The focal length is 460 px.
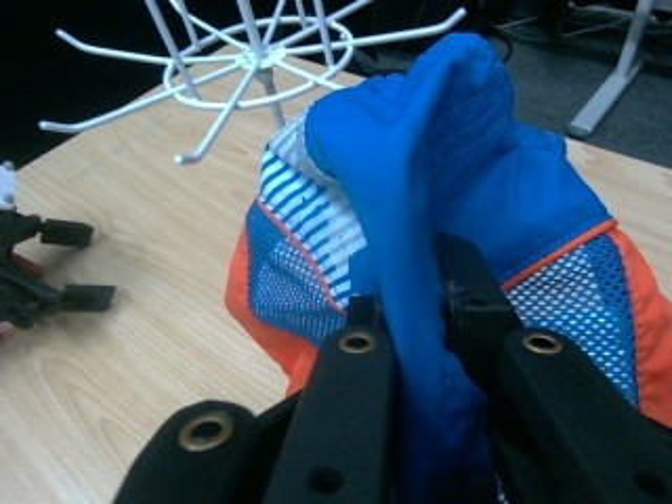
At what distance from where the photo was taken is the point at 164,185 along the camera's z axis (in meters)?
0.526

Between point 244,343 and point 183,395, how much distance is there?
58 mm

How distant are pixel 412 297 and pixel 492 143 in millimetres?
62

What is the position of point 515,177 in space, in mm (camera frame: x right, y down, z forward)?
(50, -21, 124)

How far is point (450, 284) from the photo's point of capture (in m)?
0.085

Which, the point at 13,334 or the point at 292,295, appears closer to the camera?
the point at 292,295

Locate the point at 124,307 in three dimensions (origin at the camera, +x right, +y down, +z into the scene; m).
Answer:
(-0.184, 0.049, 0.419)

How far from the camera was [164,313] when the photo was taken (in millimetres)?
408

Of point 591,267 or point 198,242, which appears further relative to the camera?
point 198,242

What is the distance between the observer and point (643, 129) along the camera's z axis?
139.1 cm

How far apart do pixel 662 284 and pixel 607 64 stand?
68.00 inches

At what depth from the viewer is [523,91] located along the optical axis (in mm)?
1641

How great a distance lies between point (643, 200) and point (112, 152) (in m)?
0.593

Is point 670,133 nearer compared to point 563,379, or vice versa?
point 563,379

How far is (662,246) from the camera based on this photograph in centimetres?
36.5

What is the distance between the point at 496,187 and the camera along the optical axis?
4.76 inches

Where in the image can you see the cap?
(427, 158)

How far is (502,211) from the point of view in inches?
4.66
